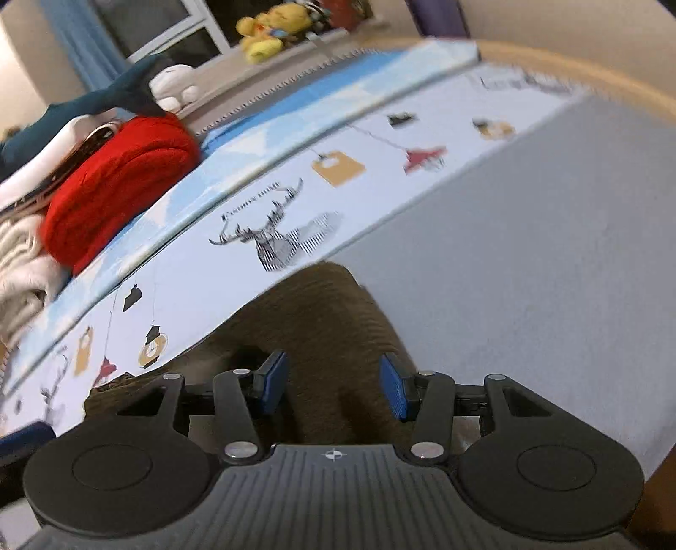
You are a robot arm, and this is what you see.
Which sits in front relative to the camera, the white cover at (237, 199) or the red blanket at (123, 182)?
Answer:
the white cover
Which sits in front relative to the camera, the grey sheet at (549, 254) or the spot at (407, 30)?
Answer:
the grey sheet at (549, 254)
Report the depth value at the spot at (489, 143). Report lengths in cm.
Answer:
38.9 cm
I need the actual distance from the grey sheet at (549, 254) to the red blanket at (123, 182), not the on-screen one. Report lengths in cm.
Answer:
93.6 cm
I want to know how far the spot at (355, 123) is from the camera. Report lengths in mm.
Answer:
592 mm
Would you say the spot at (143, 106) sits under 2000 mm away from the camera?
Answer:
yes
